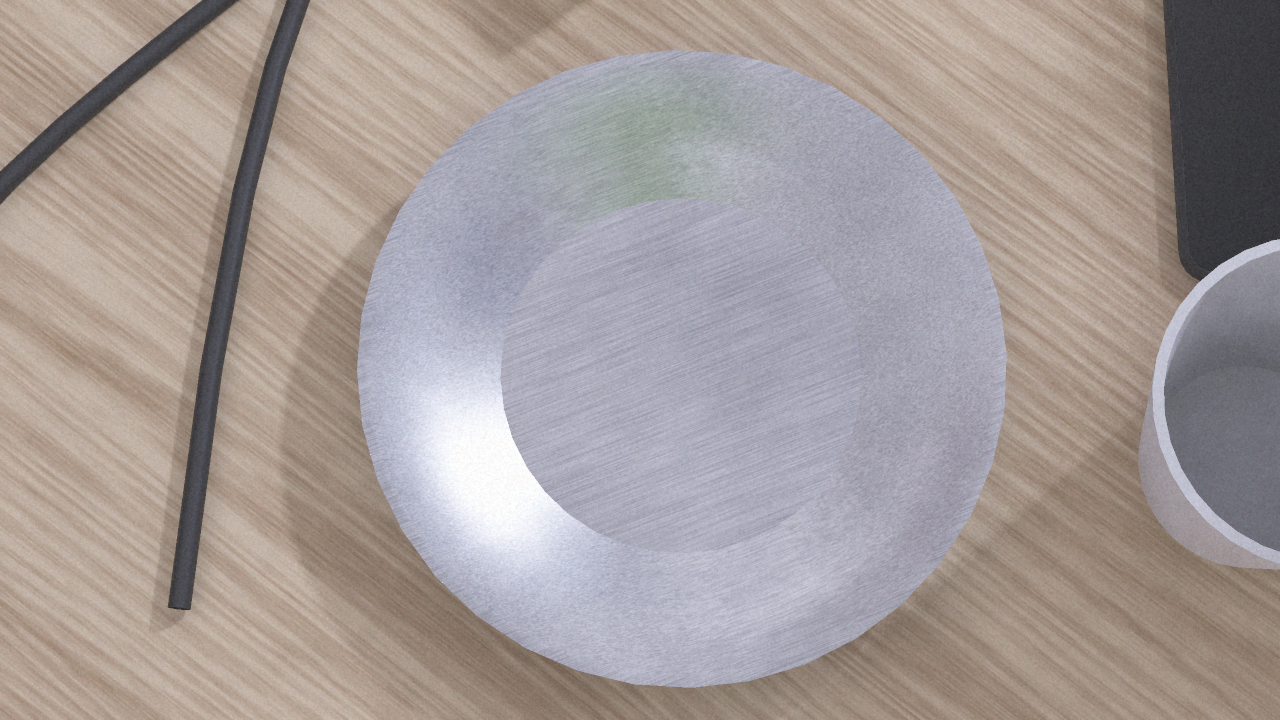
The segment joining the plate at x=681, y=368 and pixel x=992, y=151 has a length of 11.5 cm.
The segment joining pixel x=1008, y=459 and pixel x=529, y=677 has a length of 15.4 cm.
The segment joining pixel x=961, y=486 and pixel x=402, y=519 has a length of 15.9 cm.
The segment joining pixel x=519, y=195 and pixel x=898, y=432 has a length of 13.1 cm.
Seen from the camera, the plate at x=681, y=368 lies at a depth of 82.7 cm.
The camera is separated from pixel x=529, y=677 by 81.4 cm.
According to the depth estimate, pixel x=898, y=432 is 81.8 cm from the camera.
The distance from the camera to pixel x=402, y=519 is 80.1 cm.
